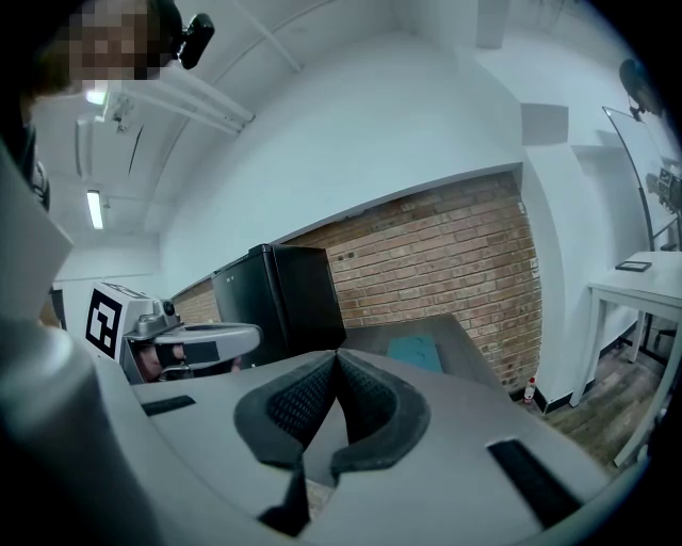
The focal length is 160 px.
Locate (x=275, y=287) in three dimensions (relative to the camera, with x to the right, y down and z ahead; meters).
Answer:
(-0.193, 0.056, 0.466)

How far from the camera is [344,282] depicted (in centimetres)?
98.5

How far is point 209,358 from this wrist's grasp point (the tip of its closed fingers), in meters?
0.112

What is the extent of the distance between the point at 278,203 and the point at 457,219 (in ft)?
3.582

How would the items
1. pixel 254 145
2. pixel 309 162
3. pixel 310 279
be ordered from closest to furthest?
pixel 310 279 → pixel 309 162 → pixel 254 145

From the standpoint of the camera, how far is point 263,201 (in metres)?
1.073

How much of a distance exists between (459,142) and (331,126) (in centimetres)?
75.5

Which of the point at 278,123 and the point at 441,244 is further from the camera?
the point at 278,123

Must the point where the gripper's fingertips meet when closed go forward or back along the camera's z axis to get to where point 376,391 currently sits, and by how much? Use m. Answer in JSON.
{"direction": "back", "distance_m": 0.037}

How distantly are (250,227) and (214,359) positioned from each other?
1.237m

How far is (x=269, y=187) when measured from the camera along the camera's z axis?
104.9cm

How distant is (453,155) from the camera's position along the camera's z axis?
23.08 inches

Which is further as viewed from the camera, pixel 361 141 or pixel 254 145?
pixel 254 145

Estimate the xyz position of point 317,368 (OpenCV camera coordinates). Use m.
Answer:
(-0.013, 0.057, 0.084)

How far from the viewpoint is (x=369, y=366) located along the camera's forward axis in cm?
8.7

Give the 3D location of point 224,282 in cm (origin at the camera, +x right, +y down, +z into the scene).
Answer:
(-45.1, 5.2, 55.1)

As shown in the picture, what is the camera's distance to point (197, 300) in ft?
6.244

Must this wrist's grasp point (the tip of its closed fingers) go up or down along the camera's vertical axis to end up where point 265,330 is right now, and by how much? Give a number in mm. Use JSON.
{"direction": "down", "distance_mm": 145}

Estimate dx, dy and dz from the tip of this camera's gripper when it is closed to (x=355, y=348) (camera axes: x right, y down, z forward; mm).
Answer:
(78, 303, 569)

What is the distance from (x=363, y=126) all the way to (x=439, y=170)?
1.666 feet

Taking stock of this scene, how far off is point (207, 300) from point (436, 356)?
8.065 ft

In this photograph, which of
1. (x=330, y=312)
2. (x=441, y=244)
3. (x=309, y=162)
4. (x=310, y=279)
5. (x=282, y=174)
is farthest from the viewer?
(x=282, y=174)

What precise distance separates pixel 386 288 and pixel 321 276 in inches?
15.71

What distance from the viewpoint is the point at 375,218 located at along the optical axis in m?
0.895

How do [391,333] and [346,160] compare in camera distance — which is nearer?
[391,333]

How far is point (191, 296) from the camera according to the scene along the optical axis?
2012mm

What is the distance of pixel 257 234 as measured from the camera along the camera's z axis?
43.49 inches
